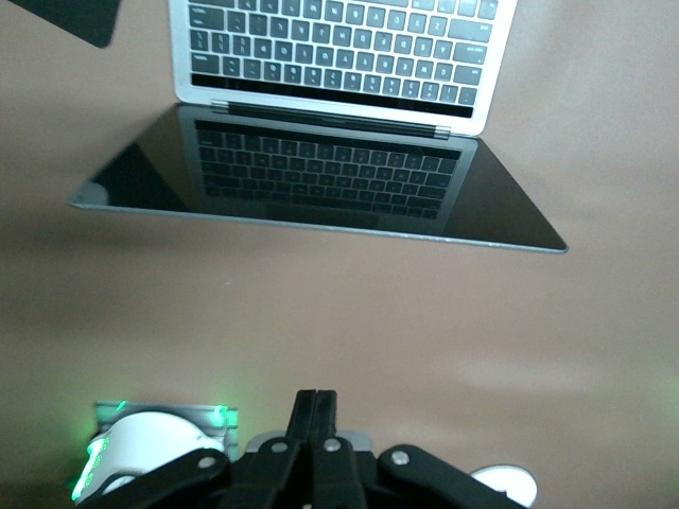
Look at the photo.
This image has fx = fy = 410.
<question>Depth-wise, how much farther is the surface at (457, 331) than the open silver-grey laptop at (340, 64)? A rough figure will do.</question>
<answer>156 millimeters</answer>
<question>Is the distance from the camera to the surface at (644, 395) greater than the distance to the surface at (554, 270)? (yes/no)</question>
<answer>yes</answer>
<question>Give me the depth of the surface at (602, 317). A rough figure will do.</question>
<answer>534 millimeters</answer>
